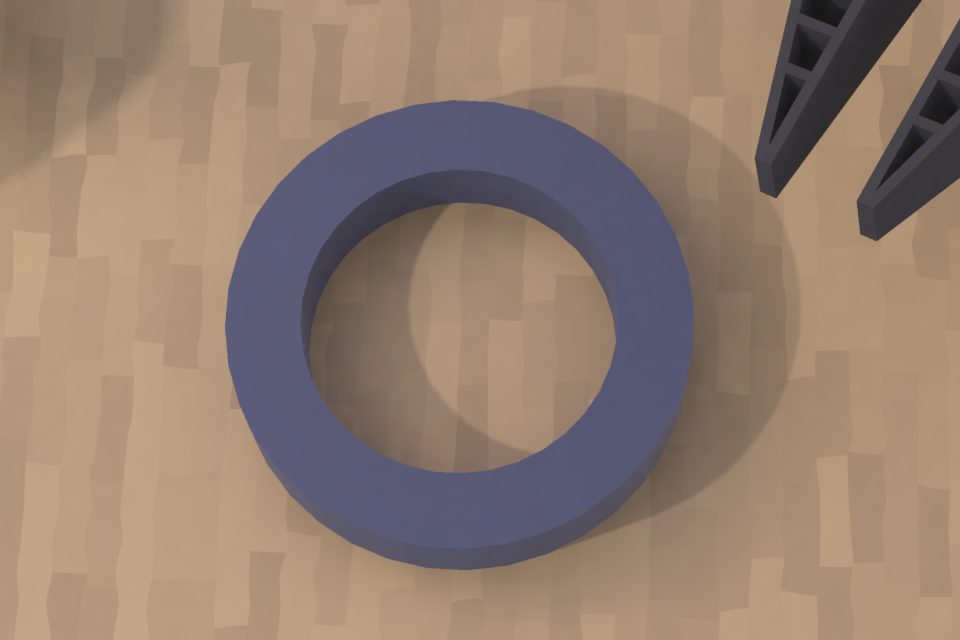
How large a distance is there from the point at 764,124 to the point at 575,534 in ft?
0.461

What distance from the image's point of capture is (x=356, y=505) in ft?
2.152

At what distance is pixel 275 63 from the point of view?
2.347ft

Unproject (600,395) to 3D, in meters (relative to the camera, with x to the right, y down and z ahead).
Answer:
(0.029, 0.018, 0.662)

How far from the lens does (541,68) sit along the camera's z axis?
71.3cm

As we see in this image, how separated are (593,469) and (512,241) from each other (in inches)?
2.83

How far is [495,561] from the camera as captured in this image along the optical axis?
669 mm

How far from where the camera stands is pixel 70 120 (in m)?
0.713

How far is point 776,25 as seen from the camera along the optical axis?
0.714m

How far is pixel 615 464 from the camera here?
657 mm

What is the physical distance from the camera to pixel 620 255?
26.46 inches

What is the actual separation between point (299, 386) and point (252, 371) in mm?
12

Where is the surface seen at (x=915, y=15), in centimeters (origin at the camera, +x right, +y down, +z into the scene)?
(11.1, -7.8, 71.4)

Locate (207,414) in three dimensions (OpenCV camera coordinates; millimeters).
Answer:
(-67, 23, 689)

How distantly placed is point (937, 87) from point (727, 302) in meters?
0.138

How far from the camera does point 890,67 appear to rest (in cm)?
71.0

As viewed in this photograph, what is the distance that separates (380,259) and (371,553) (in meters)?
0.075

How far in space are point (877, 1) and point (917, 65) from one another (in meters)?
0.132
